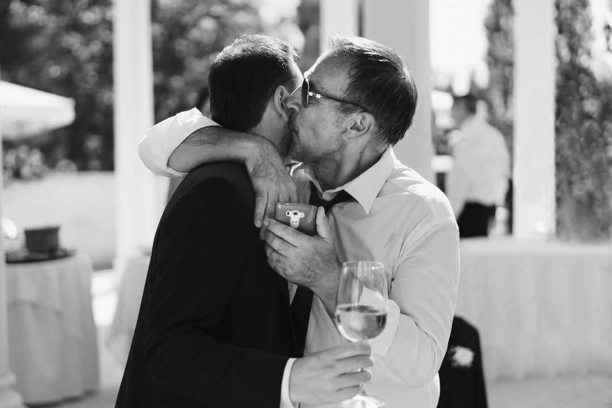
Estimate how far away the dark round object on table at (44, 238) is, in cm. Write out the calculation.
Endpoints: (24, 239), (59, 239)
Physical size ~ 30.3 cm
Size in pixels = 59 - 24 = 35 px
Focal length ~ 580 px
Depth = focal length * physical size / size in pixels = 580 * 30.3 / 35 = 502.1 cm
